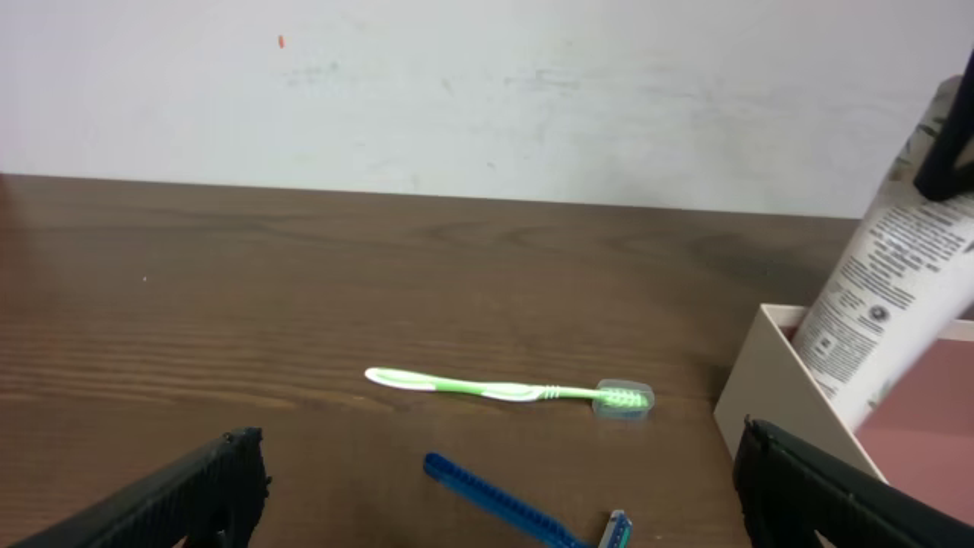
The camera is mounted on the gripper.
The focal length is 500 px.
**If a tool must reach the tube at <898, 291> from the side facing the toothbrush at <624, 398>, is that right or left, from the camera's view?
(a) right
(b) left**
(b) left

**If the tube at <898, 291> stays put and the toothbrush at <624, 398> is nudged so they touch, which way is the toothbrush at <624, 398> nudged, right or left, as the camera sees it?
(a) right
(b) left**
(a) right

